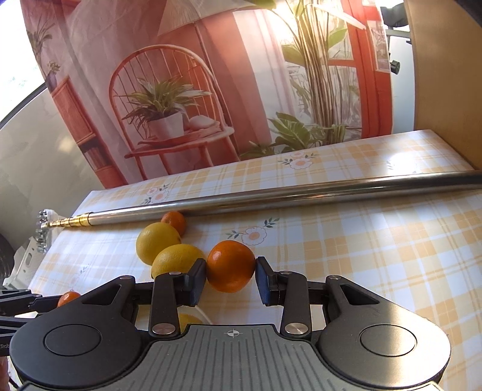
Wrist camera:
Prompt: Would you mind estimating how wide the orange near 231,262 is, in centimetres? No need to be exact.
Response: Something like 3 centimetres.

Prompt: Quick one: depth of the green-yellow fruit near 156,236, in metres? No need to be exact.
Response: Somewhere near 0.26 metres.

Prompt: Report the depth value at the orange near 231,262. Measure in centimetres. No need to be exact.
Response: Depth: 13 centimetres.

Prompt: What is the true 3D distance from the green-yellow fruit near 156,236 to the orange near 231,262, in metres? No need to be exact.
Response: I get 0.15 metres.

